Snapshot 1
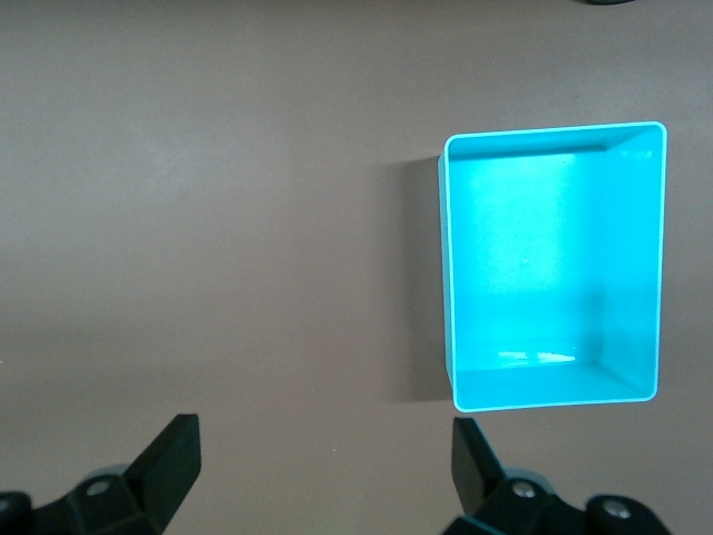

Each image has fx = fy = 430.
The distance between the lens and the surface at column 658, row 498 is 63.4 centimetres.
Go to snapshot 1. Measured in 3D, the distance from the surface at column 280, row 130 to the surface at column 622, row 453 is 66.7 centimetres.
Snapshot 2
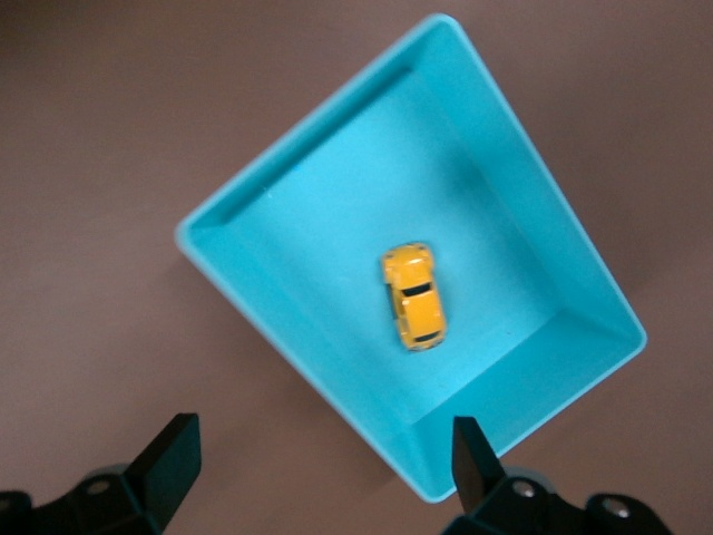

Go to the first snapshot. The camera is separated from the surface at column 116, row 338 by 60.9 centimetres.
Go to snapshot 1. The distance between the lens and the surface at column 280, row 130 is 56.4 centimetres.
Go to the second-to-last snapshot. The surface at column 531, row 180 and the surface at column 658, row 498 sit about 51.1 centimetres from each other.
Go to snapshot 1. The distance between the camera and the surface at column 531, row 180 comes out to 57.0 centimetres.
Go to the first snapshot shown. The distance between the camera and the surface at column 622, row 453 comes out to 62.5 centimetres.
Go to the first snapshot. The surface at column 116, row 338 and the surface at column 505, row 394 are 53.6 centimetres apart.
